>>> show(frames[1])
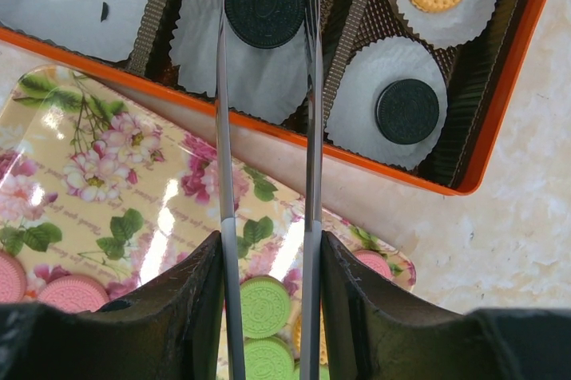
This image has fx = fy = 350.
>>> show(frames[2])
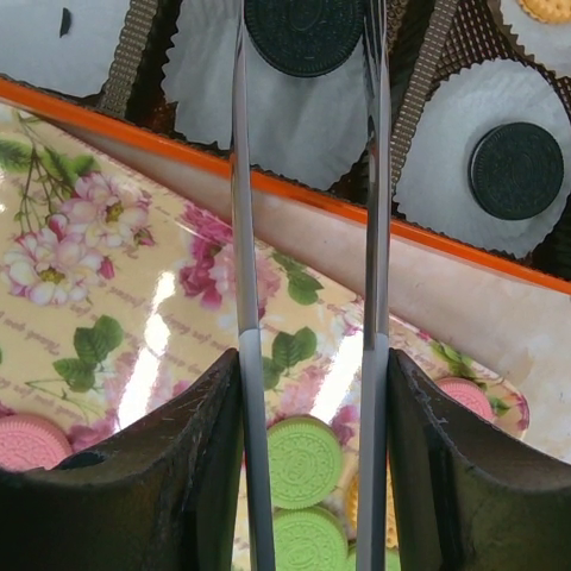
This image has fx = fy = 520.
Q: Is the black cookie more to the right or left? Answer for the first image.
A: Right.
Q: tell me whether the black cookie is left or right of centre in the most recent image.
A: Right.
